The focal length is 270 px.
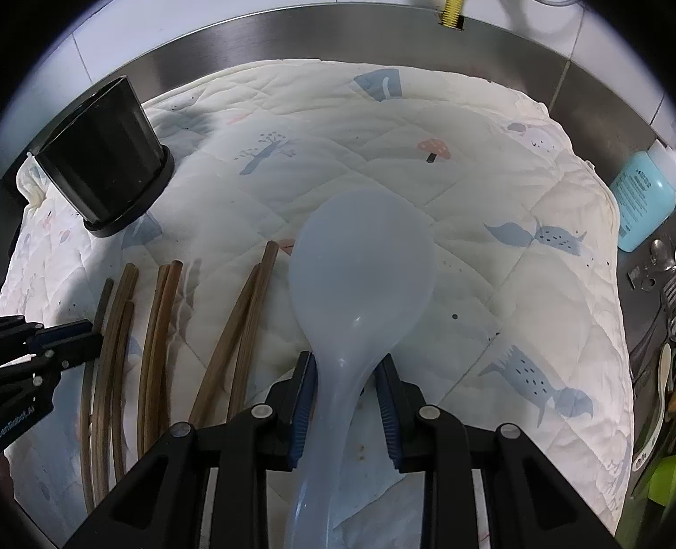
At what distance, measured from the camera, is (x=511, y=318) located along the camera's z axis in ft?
0.420

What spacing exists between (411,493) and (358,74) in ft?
1.069

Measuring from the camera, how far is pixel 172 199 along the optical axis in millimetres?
189

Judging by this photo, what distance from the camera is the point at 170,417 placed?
0.111 metres

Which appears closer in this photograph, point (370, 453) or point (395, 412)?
point (395, 412)

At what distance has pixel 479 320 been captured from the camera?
0.424 ft

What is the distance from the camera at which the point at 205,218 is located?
0.571ft

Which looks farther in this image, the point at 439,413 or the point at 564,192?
the point at 564,192

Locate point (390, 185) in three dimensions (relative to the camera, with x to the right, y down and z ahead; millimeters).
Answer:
(36, -61, 178)

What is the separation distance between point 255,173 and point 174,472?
195 mm

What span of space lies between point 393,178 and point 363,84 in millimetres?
128

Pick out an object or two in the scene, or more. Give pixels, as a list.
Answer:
- blue bottle [643,195]
- translucent white rice spoon [364,266]

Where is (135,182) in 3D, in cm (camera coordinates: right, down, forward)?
(-16.7, -7.8, 17.0)

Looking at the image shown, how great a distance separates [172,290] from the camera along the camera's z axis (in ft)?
0.442

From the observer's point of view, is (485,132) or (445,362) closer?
(445,362)

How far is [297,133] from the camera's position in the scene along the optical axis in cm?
21.2

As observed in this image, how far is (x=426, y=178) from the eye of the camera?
0.591ft

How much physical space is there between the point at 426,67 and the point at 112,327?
0.378 meters
